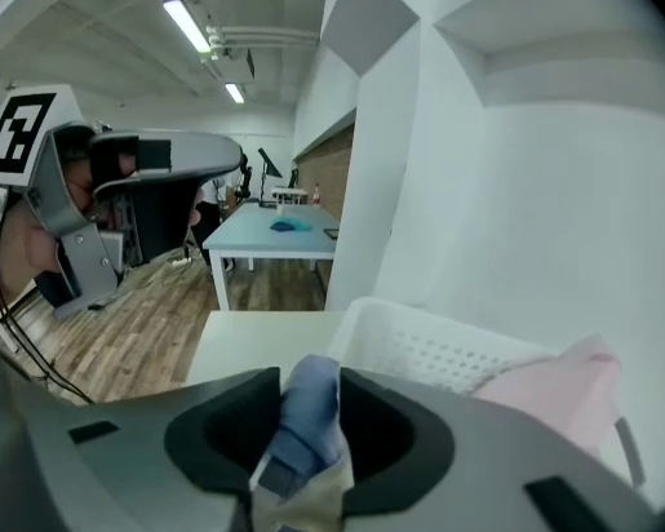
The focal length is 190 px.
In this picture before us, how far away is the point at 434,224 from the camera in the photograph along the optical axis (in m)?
0.44

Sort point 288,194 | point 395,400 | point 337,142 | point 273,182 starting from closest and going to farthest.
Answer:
1. point 395,400
2. point 337,142
3. point 288,194
4. point 273,182

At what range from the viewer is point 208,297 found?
4.910ft

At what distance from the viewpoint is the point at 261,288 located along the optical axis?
1756 millimetres

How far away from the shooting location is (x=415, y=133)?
0.34 meters

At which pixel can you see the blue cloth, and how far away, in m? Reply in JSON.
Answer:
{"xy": [306, 420], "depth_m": 0.087}

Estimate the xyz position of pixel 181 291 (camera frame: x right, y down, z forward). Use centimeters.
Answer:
(-141.4, 22.7, 150.2)

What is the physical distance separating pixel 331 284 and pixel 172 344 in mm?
1149

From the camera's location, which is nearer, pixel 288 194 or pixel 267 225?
pixel 267 225

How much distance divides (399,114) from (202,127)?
5.63m

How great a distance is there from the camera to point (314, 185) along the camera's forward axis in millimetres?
2414

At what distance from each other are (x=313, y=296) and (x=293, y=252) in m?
0.94

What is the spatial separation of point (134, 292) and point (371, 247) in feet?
7.13

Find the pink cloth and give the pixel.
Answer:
[558,386]

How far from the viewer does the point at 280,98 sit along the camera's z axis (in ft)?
12.19

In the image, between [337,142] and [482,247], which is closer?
[482,247]

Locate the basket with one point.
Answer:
(439, 350)

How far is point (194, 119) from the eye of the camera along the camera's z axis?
11.439 ft

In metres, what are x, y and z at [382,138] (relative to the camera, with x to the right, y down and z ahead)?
(0.135, -0.327, 0.454)

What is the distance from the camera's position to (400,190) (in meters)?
0.39
